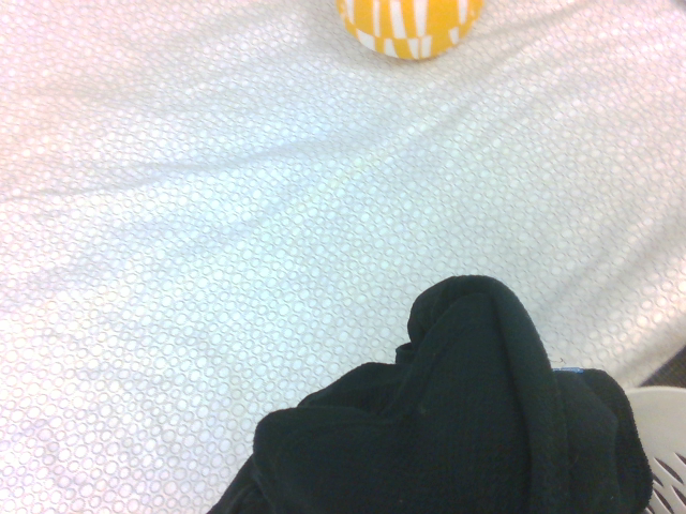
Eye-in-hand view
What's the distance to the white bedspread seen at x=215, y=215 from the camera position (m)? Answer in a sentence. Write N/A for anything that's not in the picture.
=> It's 0.931 m away.
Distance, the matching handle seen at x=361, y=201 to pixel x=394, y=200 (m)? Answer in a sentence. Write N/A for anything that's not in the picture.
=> N/A
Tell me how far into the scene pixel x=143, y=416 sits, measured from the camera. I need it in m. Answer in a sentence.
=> The camera is 0.823 m from pixel x=143, y=416.
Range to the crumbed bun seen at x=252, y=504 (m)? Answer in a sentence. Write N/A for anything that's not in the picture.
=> N/A
